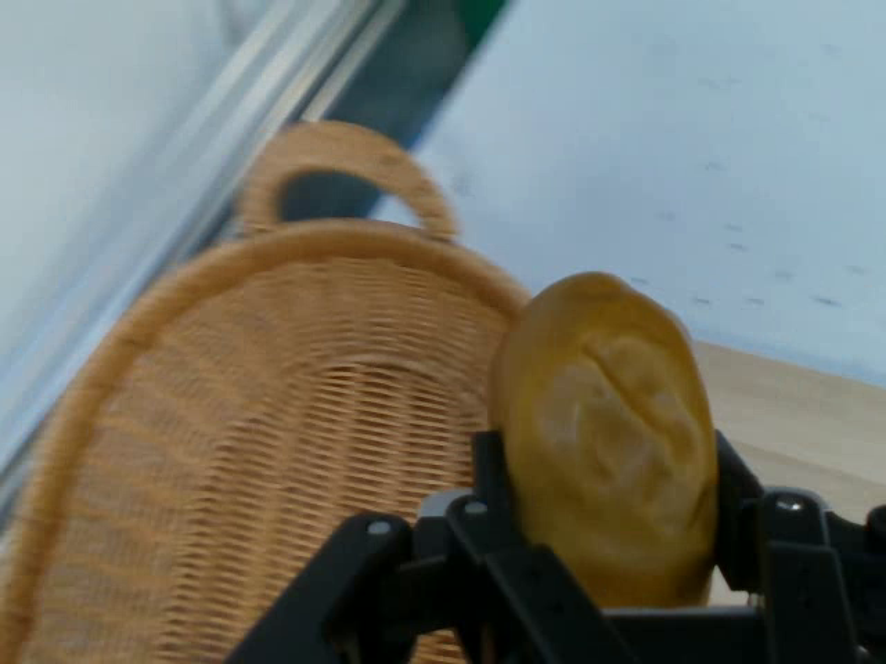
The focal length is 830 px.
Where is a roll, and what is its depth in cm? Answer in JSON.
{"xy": [608, 430], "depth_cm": 15.4}
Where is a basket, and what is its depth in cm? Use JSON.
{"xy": [209, 443], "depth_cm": 42.7}
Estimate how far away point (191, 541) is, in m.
0.41
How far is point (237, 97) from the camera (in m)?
0.54
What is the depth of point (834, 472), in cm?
37.5
